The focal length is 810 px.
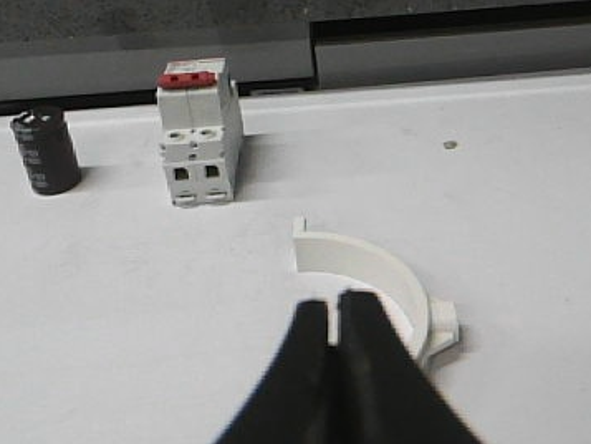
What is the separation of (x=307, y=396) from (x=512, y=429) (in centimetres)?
25.5

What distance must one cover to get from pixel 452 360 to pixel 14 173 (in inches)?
12.42

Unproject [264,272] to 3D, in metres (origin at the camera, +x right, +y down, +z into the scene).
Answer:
(-0.016, 0.025, 0.419)

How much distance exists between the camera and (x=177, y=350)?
380 mm

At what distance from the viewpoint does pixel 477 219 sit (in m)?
0.43

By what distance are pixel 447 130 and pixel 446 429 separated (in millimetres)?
448

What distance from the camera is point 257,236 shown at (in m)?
0.45

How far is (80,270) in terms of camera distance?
438 millimetres

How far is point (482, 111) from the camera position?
0.53 metres

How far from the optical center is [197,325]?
392 millimetres

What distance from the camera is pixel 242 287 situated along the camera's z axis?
1.349ft

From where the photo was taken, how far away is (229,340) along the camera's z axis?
1.251 ft

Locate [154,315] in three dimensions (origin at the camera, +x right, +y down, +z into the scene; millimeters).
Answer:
(-67, 44, 401)

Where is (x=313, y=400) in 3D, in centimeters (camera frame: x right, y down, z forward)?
(0.2, 1.8, 8.7)

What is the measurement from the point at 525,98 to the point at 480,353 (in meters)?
0.24

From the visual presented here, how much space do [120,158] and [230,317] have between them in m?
0.18

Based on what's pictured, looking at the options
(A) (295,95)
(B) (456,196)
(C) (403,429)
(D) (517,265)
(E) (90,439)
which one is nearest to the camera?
(C) (403,429)

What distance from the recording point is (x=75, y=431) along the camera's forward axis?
1.144ft

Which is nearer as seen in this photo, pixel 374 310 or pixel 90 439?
pixel 374 310

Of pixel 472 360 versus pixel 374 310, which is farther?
pixel 472 360

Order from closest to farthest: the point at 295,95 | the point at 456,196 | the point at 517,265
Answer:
1. the point at 517,265
2. the point at 456,196
3. the point at 295,95

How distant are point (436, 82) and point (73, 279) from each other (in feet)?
0.94

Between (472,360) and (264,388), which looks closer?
(264,388)
